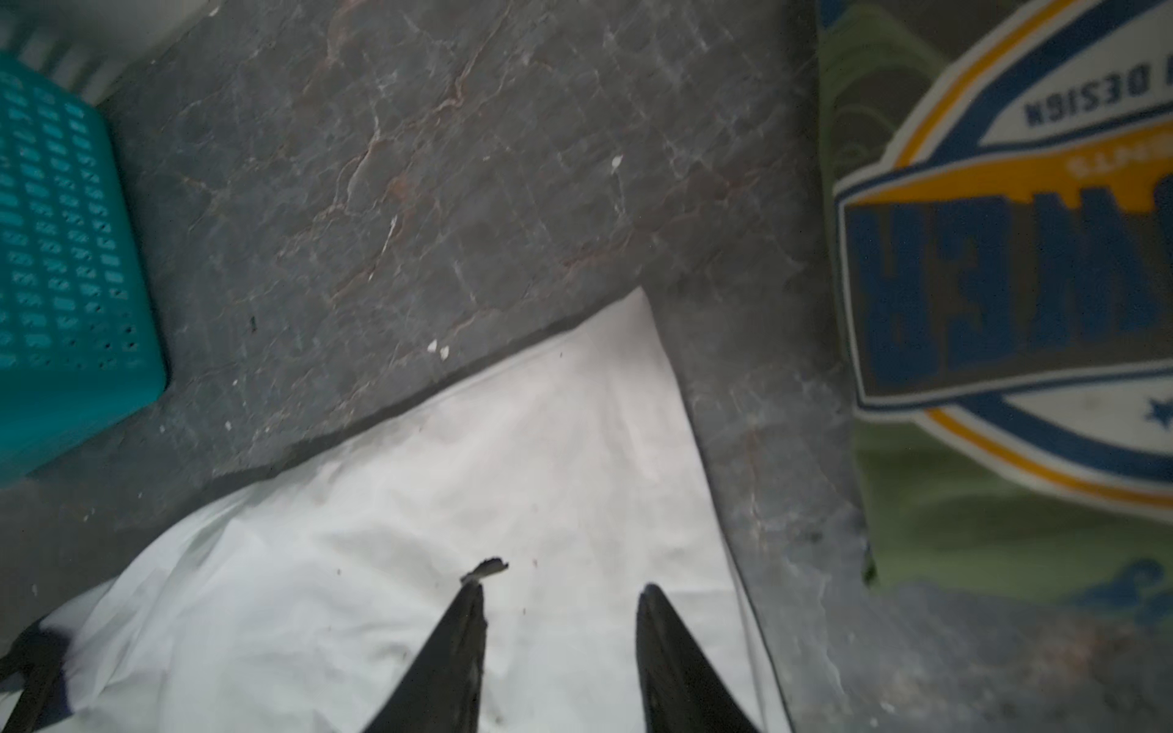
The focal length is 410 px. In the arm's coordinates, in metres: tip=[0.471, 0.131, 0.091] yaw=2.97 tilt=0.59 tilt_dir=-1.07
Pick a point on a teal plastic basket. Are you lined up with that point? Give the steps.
Teal plastic basket: at (83, 370)
Where the gripper would land: (631, 497)
Offset right in the picture ≈ -0.292 m
Offset up in the picture ≈ 0.047 m
Picture right, in the arm's axes = (cos(yaw), sin(yaw)) = (cos(2.97), sin(2.97)) = (-0.985, 0.171)
Picture up, in the arm's axes = (-sin(yaw), cos(yaw)) = (-0.171, -0.985)
Move = offset right · picture right + offset up · picture up = -0.292 · (-0.985, 0.171) + 0.047 · (-0.171, -0.985) = (0.280, -0.096) m
Target = tip + move = (0.471, 0.131) + (0.280, -0.096) = (0.751, 0.035) m
Length of the move = √(0.280² + (-0.096)²) = 0.296 m
Lined up (within 0.02 m)? 0.296 ≥ 0.02, so no
